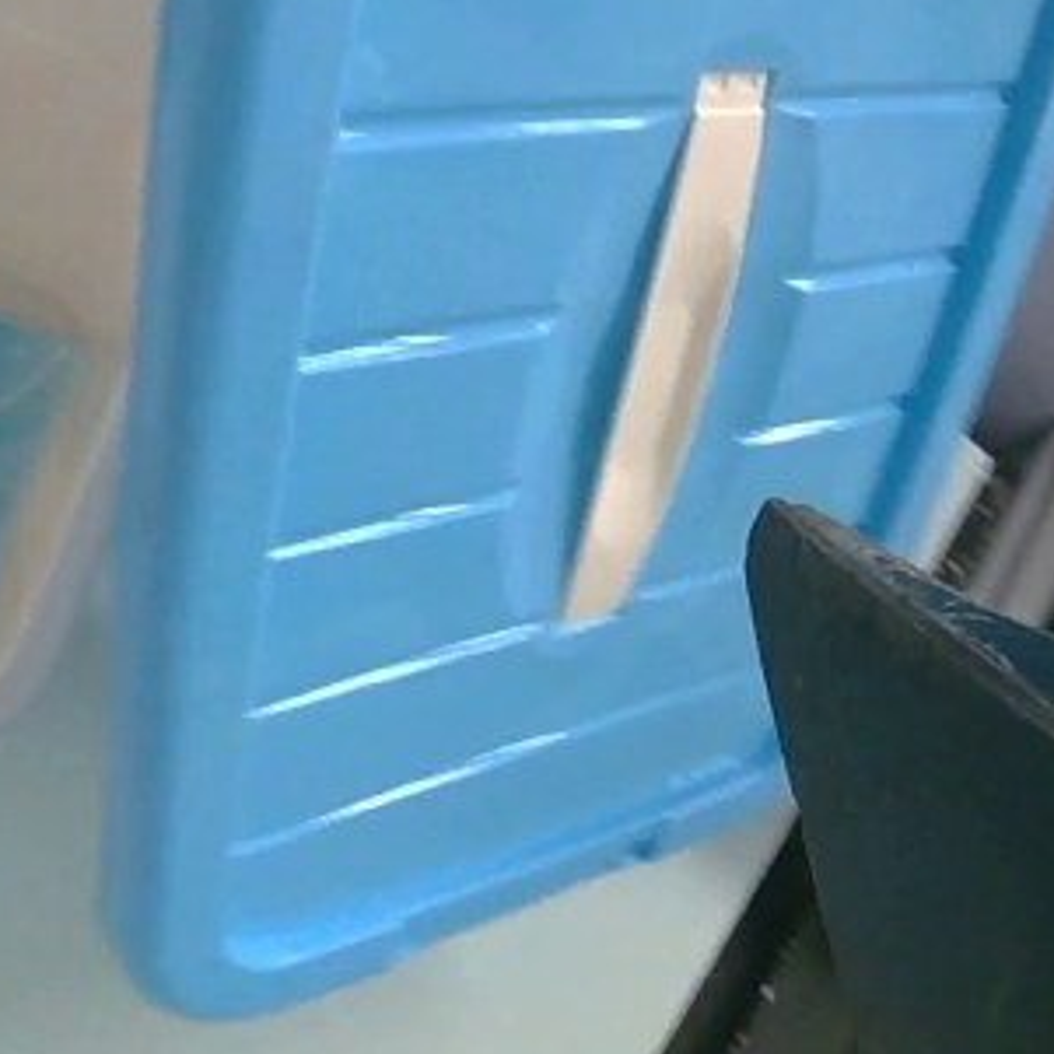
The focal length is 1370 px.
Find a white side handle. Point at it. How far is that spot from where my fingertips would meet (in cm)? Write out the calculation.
Where the fingertips would meet: pixel (348, 534), depth ~ 14.9 cm
White side handle: pixel (716, 187), depth ~ 28.8 cm
Ahead = object depth - fingertip depth = 28.8 - 14.9 = 13.9 cm
Right of the fingertips ~ 7.6 cm
Down from the fingertips ~ -5.6 cm
Straight-line distance = sqrt(ahead**2 + right**2 + down**2) = sqrt(13.9**2 + 7.6**2 + (-5.6)**2) = 16.8 cm
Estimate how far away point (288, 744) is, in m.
0.299
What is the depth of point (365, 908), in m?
0.338
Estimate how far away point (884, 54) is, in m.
0.300
